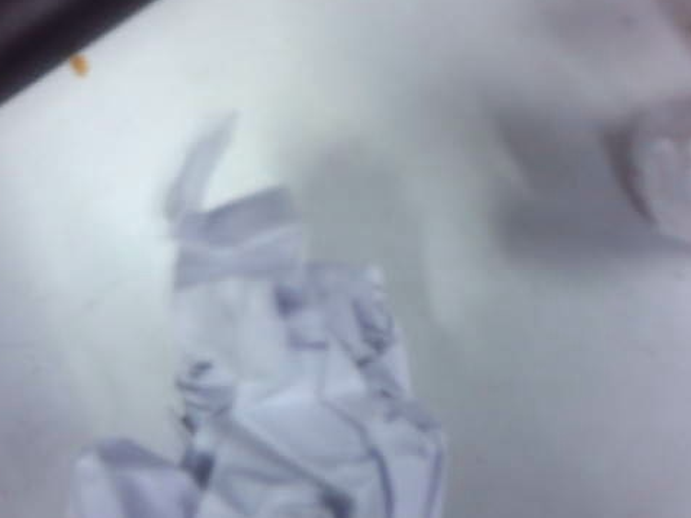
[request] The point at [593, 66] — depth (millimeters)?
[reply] 117mm
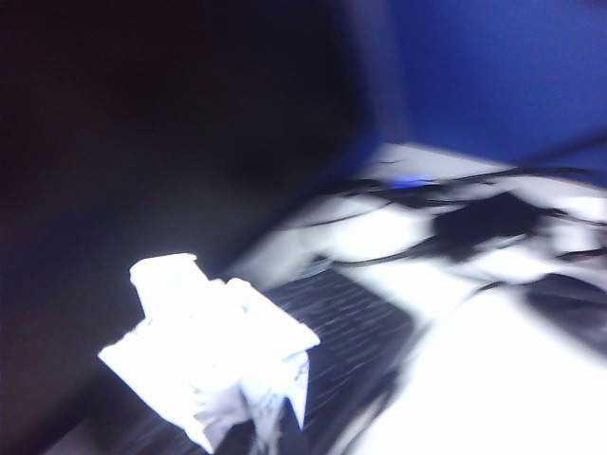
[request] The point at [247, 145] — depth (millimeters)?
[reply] 366mm
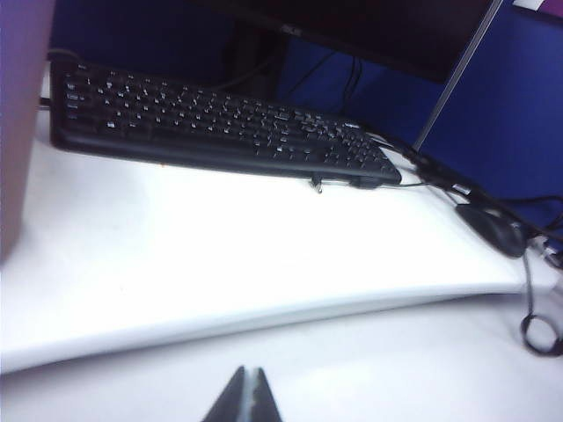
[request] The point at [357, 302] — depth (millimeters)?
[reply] 345mm
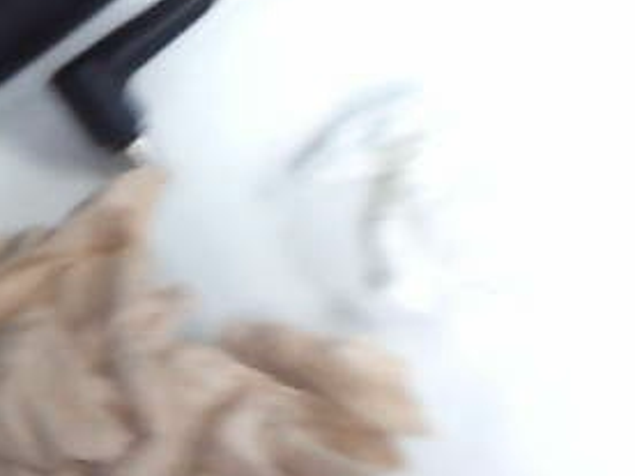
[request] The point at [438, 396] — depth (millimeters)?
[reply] 197mm
